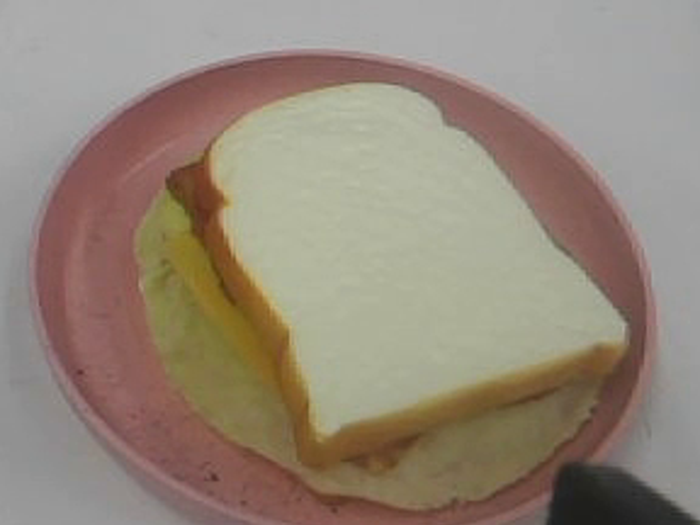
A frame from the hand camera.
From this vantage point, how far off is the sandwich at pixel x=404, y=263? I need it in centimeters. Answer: 39.1 cm
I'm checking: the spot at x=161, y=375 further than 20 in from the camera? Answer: No
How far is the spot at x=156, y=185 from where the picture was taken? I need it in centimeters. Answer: 45.2 cm
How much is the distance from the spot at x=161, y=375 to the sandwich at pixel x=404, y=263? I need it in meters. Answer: 0.090 m
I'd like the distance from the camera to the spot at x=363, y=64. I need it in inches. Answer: 18.7 in
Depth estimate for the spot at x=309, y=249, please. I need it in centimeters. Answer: 38.9 cm
